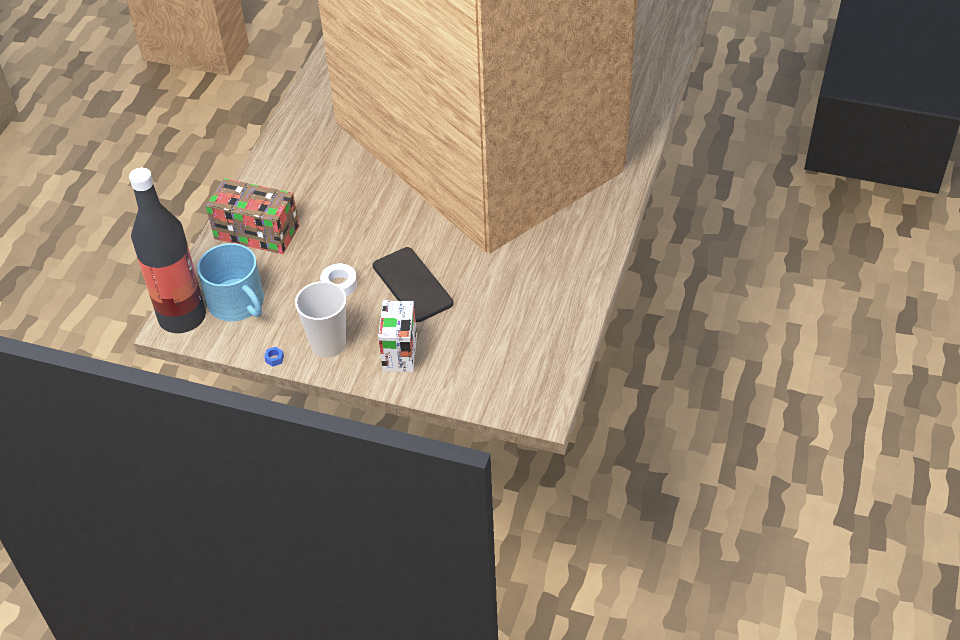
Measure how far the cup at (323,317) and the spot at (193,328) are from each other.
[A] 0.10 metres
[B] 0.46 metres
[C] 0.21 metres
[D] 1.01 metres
C
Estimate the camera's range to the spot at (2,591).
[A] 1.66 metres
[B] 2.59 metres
B
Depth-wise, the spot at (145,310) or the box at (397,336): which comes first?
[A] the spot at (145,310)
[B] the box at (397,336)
B
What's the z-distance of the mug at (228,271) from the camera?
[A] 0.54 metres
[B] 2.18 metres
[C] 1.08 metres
B
